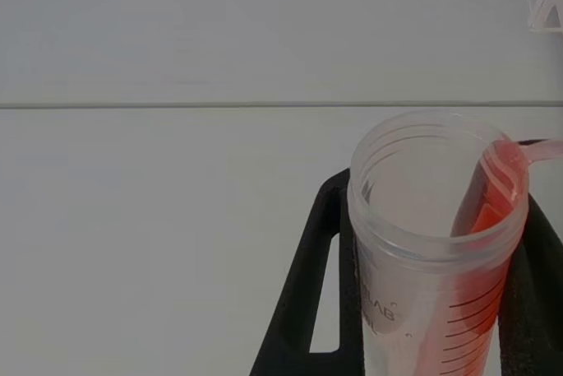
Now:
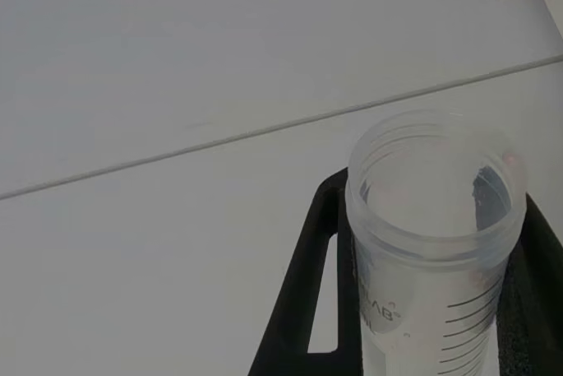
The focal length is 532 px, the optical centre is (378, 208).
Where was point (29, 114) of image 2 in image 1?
[10, 24]
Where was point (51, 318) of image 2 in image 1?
out of view
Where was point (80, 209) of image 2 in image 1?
[44, 137]
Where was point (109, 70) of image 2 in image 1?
[109, 0]
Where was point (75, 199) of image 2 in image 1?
[41, 125]
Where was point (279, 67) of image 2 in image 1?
[288, 42]
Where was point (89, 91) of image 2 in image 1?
[82, 17]
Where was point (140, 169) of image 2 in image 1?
[119, 111]
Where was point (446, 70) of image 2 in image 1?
[455, 87]
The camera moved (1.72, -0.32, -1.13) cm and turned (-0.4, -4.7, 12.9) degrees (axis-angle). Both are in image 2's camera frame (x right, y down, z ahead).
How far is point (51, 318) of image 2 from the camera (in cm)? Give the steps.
Match in image 1: out of view, so can't triangulate
Depth ~ 39.2 cm
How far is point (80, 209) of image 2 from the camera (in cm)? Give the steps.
Match in image 1: (44, 137)
Lens distortion: small
With the camera's turn undone = (44, 137) rotated by (0.4, 4.7, -12.9) degrees = (94, 205)
Parallax in x = 94 - 80 = 14 px
Pixels from centre = 94 - 378 = -284 px
Depth = (focal length * move right - pixels from centre * move ahead) / parallax = (532 * 1.72 - (-284) * (-1.13)) / 14 = (915.04 - 320.92) / 14 = 594.12 / 14 = 42.4 cm
